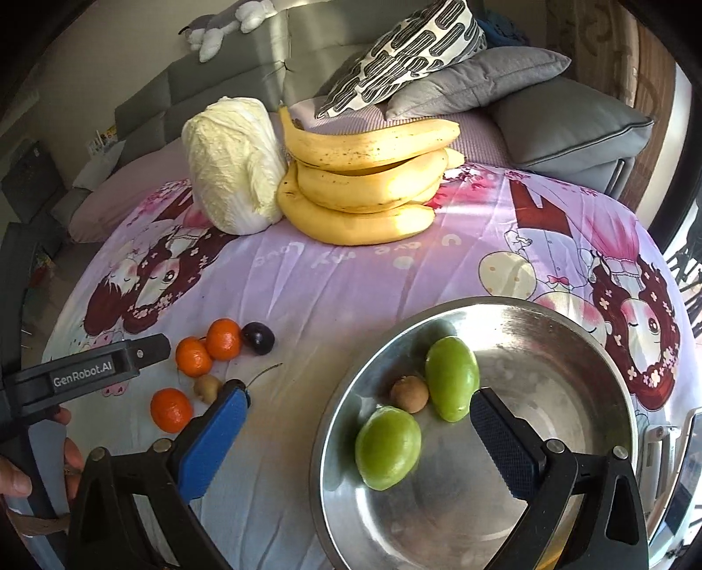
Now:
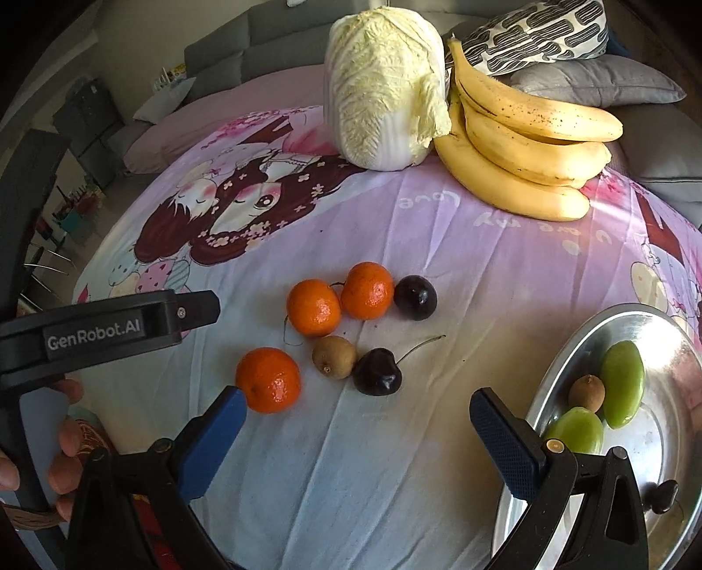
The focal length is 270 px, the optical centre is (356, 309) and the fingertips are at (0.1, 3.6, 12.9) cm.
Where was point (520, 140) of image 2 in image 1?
[341, 181]
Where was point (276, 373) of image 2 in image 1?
[172, 405]
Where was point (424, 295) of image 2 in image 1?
[259, 337]
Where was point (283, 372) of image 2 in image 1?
[177, 404]
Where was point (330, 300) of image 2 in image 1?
[198, 350]
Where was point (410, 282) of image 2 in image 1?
[247, 329]
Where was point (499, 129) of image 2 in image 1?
[322, 177]
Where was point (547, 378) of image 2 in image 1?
[339, 388]
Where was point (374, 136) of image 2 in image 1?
[229, 212]
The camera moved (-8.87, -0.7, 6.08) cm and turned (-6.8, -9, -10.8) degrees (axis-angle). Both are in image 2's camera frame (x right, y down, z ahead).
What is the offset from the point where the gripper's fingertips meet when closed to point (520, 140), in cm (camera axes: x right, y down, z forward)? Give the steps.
Match in image 1: (341, 181)
Lens distortion: too large to triangulate
Estimated depth ≈ 15.9 cm
Right of the camera ≈ 13.6 cm
Down from the camera ≈ -13.9 cm
From the fingertips = (right, down, depth) − fingertips = (13.6, -13.9, 15.9) − (0.1, 3.6, 12.9) = (13.5, -17.5, 3.0) cm
Would the fingertips close on that exact spot? no
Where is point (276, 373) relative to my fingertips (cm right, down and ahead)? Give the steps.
Match in image 1: (172, 405)
Lens distortion: too large to triangulate
Estimated depth ≈ 14.3 cm
Right of the camera ≈ -4.5 cm
Down from the camera ≈ 3.6 cm
From the fingertips = (right, down, depth) − fingertips = (-4.5, 3.6, 14.3) − (0.1, 3.6, 12.9) = (-4.6, 0.0, 1.4) cm
Would the fingertips close on that exact spot? maybe
